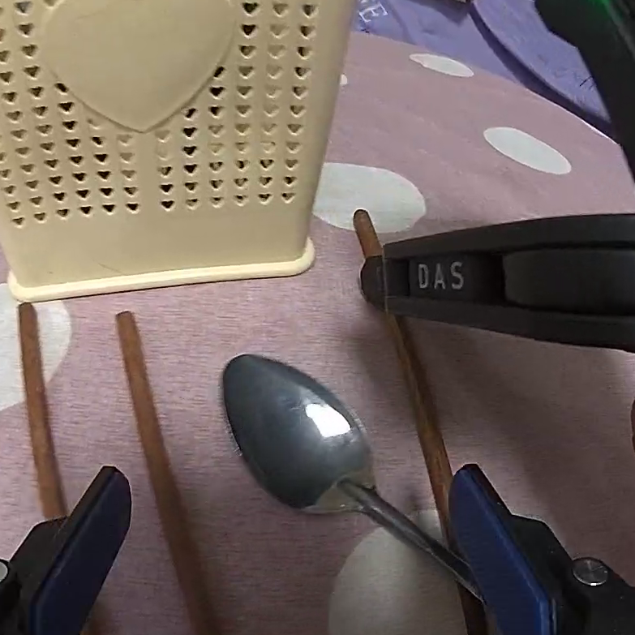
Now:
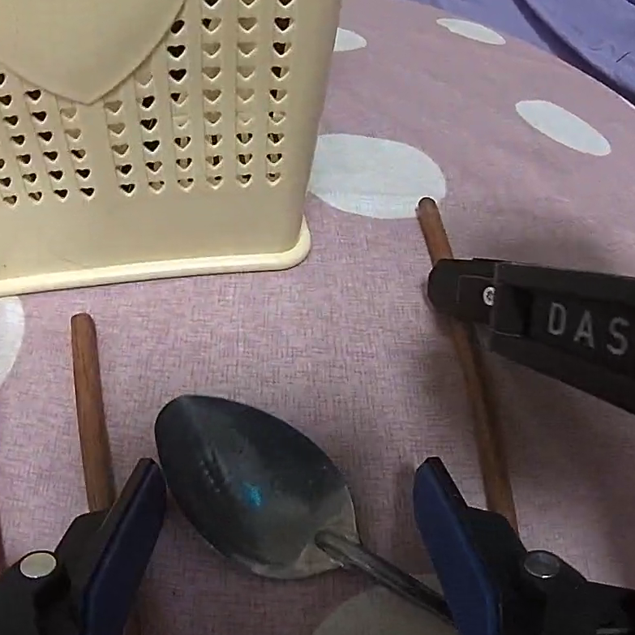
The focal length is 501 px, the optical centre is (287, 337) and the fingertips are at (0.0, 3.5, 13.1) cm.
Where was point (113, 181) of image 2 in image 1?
[156, 198]
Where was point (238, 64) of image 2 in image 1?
[265, 103]
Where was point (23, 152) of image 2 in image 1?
[80, 170]
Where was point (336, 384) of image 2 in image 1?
[345, 364]
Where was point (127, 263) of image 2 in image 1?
[161, 270]
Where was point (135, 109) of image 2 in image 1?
[179, 138]
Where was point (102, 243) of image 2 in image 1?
[140, 253]
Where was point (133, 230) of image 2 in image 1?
[168, 242]
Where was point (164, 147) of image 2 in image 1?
[200, 170]
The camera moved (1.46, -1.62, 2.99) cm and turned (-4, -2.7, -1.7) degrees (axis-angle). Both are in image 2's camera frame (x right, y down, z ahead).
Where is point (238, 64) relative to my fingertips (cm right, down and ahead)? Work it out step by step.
In image 1: (265, 103)
Lens distortion: significant, but it mostly cancels in the depth
Corrected for the turn = (265, 103) rotated by (4, 2.7, 1.7) degrees = (296, 59)
Disparity in x = 296 - 238 = 58 px
Pixels from centre = 296 - 287 = 9 px
Depth = (focal length * move right - pixels from centre * move ahead) / disparity = (501 * 1.46 - 9 * 2.99) / 58 = (731.46 - 26.91) / 58 = 704.55 / 58 = 12.1 cm
Right of the camera ≈ -1.3 cm
Down from the camera ≈ -7.4 cm
Offset = (right, down, depth) - fingertips = (-1.3, -7.4, 12.1) - (0.0, 3.5, 13.1) = (-1.3, -10.9, -1.0) cm
Between the fingers? no
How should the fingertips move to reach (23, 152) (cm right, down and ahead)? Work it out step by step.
In image 1: (80, 170)
Lens distortion: too large to triangulate
Depth ≈ 12.3 cm
Right of the camera ≈ -7.6 cm
Down from the camera ≈ -5.4 cm
Offset = (right, down, depth) - fingertips = (-7.6, -5.4, 12.3) - (0.0, 3.5, 13.1) = (-7.6, -8.9, -0.8) cm
Between the fingers? no
